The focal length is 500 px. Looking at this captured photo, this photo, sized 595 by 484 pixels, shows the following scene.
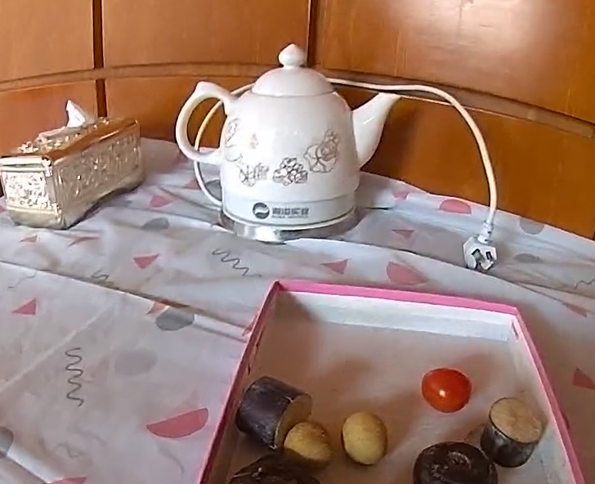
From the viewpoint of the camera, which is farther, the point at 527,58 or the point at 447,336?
the point at 527,58

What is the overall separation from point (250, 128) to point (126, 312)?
0.715 ft

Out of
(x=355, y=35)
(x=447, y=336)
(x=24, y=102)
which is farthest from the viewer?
(x=24, y=102)

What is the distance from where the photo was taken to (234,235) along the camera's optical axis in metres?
0.53

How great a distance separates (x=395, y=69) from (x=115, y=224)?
0.37 meters

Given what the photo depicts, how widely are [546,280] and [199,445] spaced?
15.13 inches

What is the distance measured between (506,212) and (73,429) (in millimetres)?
512

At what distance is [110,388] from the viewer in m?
0.31

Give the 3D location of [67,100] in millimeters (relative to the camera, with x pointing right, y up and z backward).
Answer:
(-410, 281, -829)

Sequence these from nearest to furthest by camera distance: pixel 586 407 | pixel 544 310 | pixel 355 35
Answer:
pixel 586 407, pixel 544 310, pixel 355 35

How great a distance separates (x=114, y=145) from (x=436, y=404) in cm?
52.2

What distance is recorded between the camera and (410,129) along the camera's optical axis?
1.945 feet

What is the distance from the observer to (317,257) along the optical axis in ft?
1.57

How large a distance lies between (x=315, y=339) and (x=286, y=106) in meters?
0.25

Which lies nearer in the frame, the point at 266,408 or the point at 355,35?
the point at 266,408

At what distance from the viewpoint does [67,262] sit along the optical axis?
48.5 cm

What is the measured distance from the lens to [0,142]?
966 millimetres

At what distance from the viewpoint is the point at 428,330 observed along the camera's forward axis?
1.210 feet

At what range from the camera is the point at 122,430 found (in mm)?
273

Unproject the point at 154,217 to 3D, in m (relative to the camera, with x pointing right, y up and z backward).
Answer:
(-0.167, 0.035, -0.579)

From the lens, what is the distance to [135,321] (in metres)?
0.38

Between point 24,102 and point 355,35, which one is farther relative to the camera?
point 24,102

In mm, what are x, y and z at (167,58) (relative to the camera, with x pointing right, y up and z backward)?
(-193, 287, -713)
